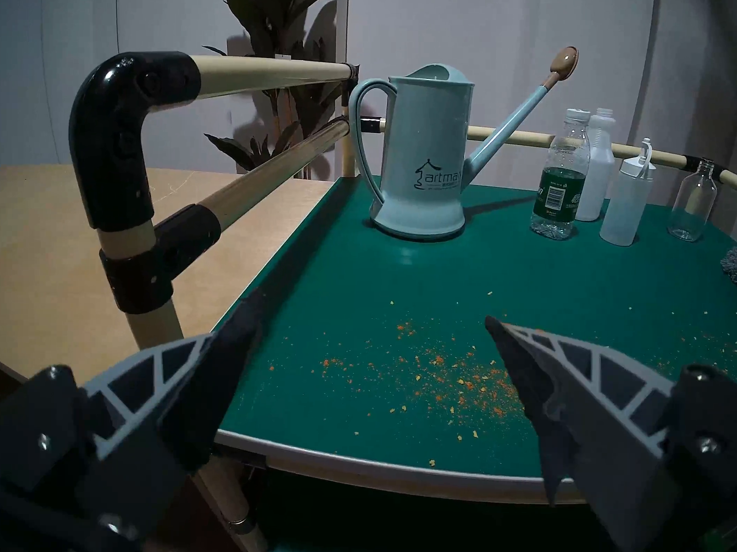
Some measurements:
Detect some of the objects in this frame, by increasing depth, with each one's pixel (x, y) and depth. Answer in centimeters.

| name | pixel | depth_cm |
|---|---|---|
| light blue watering can | [426, 169] | 43.1 |
| white plastic bottle | [633, 183] | 44.9 |
| clear bottle with green label | [565, 170] | 45.2 |
| clear empty bottle | [692, 206] | 49.7 |
| white squeeze bottle | [601, 165] | 52.3 |

